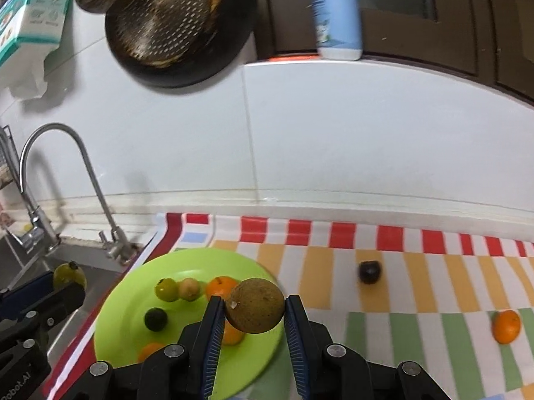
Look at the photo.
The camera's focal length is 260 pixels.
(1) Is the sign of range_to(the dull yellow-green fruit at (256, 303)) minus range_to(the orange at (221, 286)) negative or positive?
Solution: negative
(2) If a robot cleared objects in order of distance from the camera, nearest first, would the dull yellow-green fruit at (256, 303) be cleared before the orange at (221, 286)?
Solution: yes
